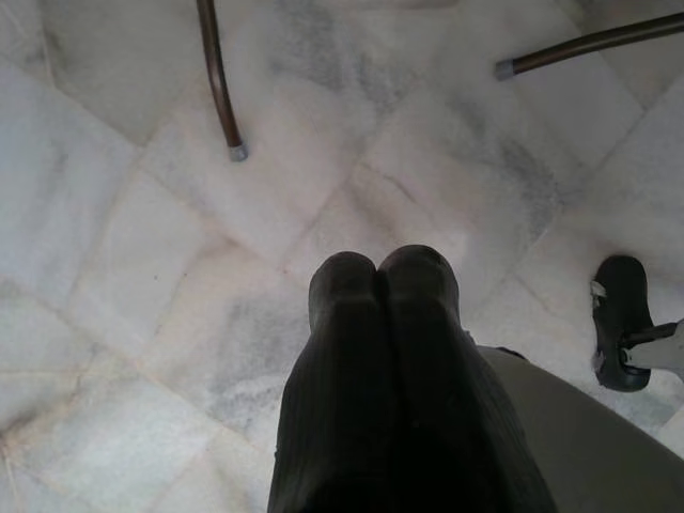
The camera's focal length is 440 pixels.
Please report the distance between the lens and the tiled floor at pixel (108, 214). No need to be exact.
about 63cm
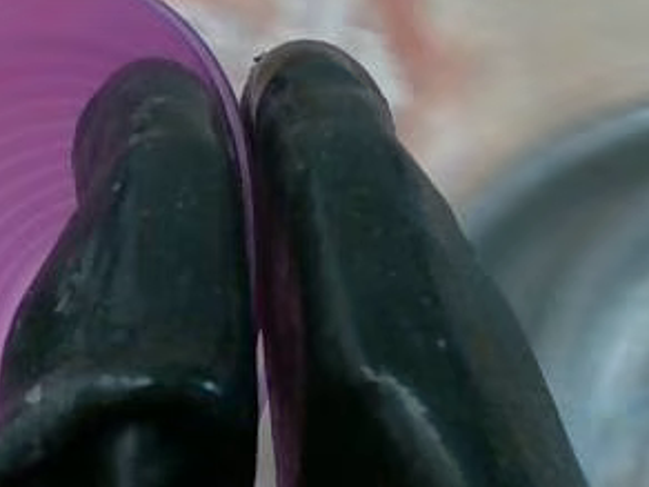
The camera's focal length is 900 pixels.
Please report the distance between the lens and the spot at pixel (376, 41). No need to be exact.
about 27cm
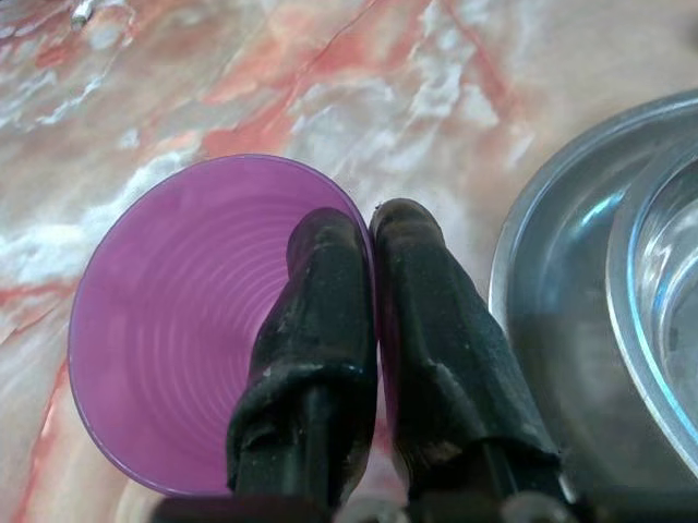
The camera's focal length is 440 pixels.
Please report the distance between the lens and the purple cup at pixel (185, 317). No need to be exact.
about 12cm
